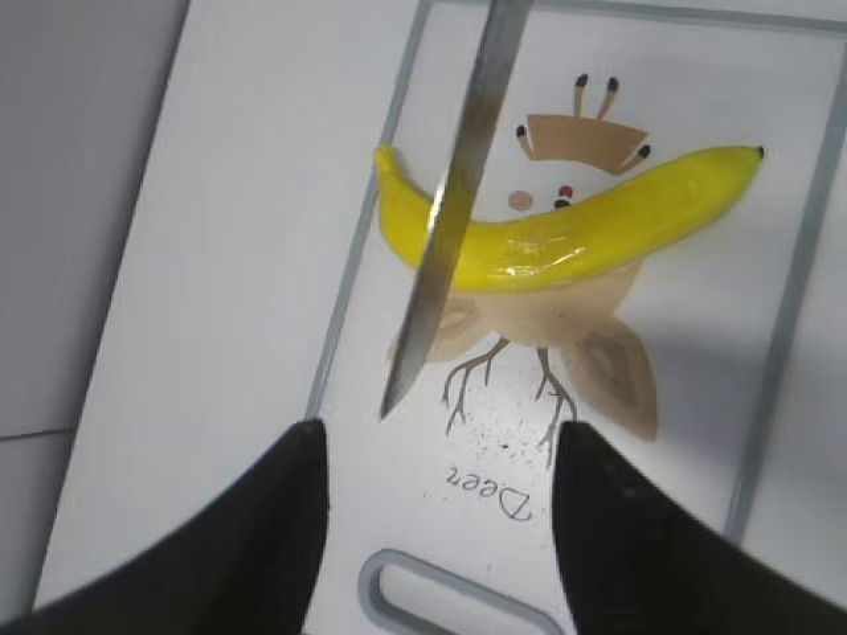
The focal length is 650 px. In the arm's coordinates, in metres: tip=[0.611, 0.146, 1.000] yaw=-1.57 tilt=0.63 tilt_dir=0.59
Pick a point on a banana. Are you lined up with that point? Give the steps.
Banana: at (557, 248)
Spot straight below the gripper: (597, 431)
Gap right in the image ≈ -0.009 m
Gap up in the image ≈ 0.083 m
Image right, in the arm's axes = (cos(yaw), sin(yaw)) = (cos(-1.57), sin(-1.57)) = (0.001, -1.000)
Image up, in the arm's axes = (-sin(yaw), cos(yaw)) = (1.000, 0.001)
Move = gap right · image right + gap up · image up = -0.009 · (0.001, -1.000) + 0.083 · (1.000, 0.001) = (0.083, 0.009) m
Target = tip + move = (0.611, 0.146) + (0.083, 0.009) = (0.694, 0.155) m
Length of the move = √(0.083² + 0.009²) = 0.083 m
Lined up (within 0.02 m)? 0.083 ≥ 0.02, so no
